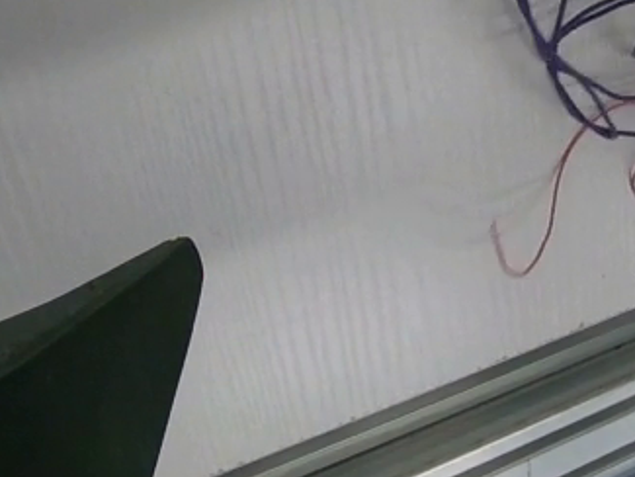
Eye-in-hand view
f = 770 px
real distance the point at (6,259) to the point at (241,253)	0.066 m
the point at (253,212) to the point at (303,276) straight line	0.031 m
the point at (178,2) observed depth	0.208 m
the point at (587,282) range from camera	0.300 m
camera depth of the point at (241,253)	0.249 m
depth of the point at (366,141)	0.244 m
